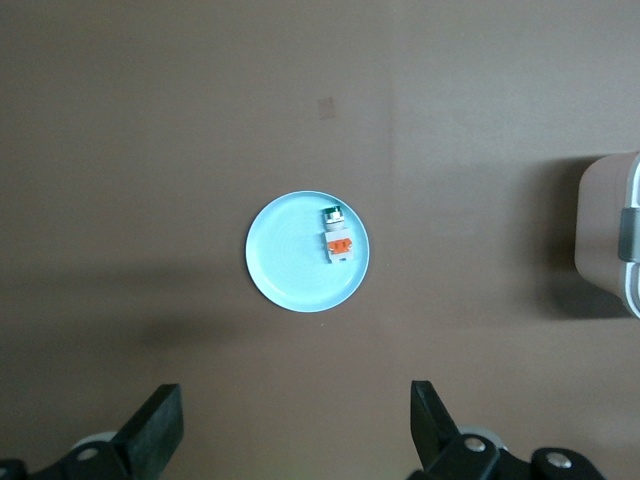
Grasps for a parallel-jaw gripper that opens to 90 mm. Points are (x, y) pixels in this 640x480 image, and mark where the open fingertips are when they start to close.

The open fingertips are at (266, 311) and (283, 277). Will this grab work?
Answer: Yes

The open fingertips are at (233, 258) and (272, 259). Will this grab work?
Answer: Yes

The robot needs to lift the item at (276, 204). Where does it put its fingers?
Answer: [[320, 253], [374, 260]]

